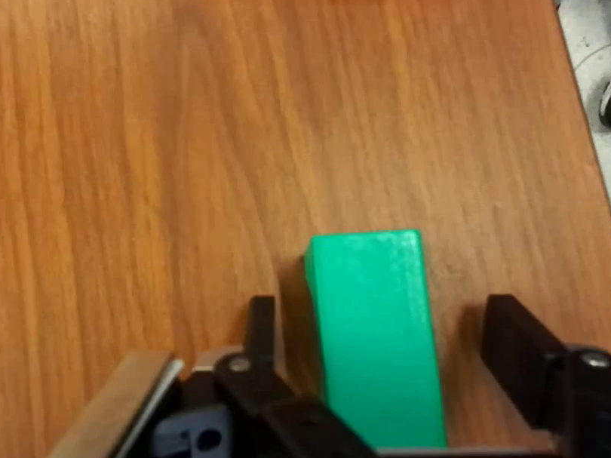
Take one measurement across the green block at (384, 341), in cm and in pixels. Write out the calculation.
Physical size ≈ 3.1 cm
Edge pixels: (321, 349), (433, 335)
Size in the image = √((433 − 321)² + (349 − 335)²) = 113 px
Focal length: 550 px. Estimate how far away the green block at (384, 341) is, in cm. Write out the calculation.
Depth = focal length × physical size / size in the image = 550 × 3.1 / 113 = 15.1 cm
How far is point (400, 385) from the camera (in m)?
0.149
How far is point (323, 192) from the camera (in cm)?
18.5
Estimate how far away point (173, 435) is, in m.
0.110
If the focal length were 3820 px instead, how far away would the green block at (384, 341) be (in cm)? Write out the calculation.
Depth = focal length × physical size / size in the image = 3820 × 3.1 / 113 = 104.8 cm
